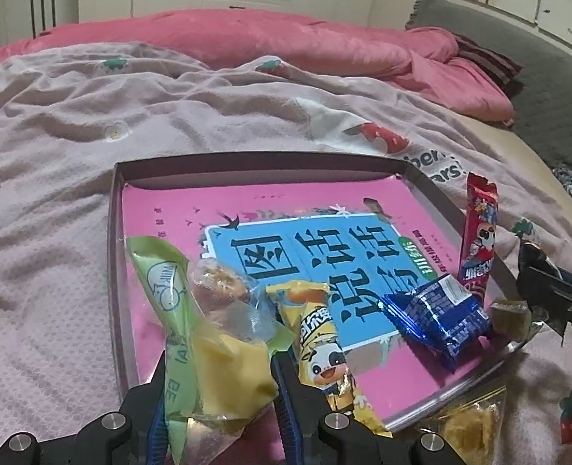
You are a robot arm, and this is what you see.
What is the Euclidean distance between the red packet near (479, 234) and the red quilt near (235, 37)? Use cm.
59.2 cm
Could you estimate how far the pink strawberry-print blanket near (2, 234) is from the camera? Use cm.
15.7 cm
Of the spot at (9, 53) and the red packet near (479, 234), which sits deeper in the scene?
the spot at (9, 53)
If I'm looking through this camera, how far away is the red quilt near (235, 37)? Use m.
0.576 m
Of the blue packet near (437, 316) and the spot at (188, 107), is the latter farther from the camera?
yes
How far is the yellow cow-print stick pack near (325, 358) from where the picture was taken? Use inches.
5.1 in
